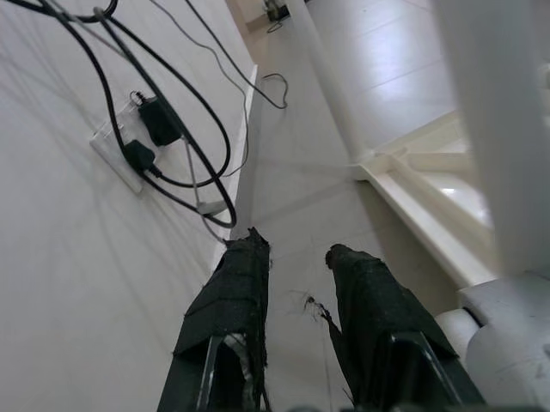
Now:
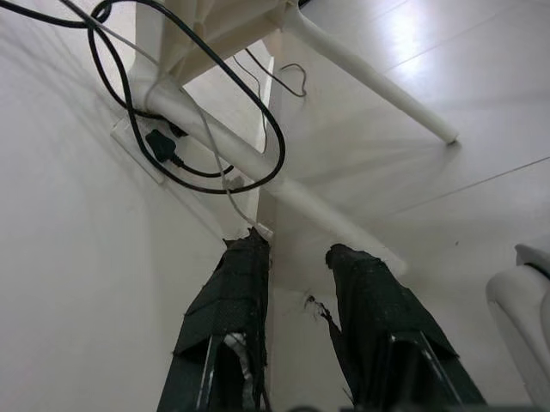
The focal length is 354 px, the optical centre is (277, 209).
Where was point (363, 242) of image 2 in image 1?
hidden
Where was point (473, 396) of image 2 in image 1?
on the gripper
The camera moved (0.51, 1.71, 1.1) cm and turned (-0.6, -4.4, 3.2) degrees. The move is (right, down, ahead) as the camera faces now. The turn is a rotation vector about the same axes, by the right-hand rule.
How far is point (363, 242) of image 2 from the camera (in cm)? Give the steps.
In image 1: hidden, so can't triangulate
Depth ≈ 47.8 cm
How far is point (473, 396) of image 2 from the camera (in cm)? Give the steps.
In image 1: it moves with the camera, so can't triangulate
Depth ≈ 6.3 cm
